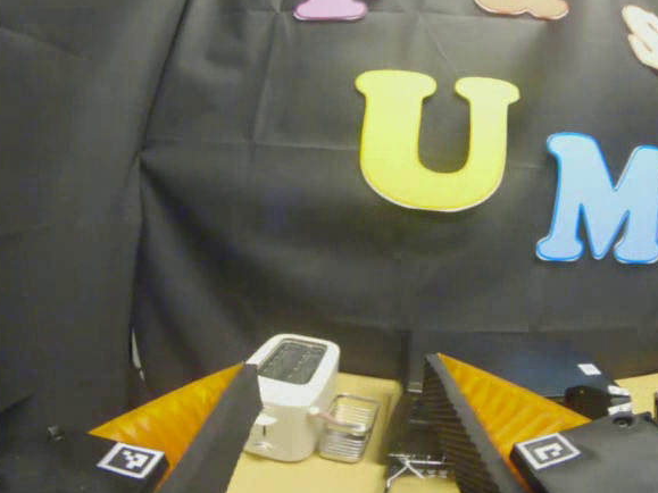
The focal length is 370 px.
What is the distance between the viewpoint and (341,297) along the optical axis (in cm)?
78.2

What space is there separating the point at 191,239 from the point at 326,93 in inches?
19.46

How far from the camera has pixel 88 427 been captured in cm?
58.7

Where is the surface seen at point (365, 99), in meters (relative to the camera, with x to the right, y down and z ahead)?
(0.079, -0.358, 0.721)

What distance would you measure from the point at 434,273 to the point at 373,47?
0.59m

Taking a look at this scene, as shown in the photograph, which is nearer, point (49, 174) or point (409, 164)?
point (49, 174)

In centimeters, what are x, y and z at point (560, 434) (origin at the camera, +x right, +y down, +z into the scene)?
(6.3, 6.2, 7.2)

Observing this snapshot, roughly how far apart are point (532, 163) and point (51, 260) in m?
0.99

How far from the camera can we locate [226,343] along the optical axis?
0.87 m

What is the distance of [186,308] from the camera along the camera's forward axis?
2.753ft

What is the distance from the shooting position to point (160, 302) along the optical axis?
846 millimetres

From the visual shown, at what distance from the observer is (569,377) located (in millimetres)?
434

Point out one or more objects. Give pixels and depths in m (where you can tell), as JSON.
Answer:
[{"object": "small wire basket", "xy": [350, 426]}, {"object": "white toaster", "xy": [292, 395], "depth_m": 0.465}, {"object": "oven", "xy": [527, 362], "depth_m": 0.496}]

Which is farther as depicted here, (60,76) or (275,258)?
(275,258)

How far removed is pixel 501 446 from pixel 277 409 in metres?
0.44

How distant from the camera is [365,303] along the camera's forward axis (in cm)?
77.8

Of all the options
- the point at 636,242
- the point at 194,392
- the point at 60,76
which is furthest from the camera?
the point at 636,242

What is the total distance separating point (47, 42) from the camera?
40.7 cm
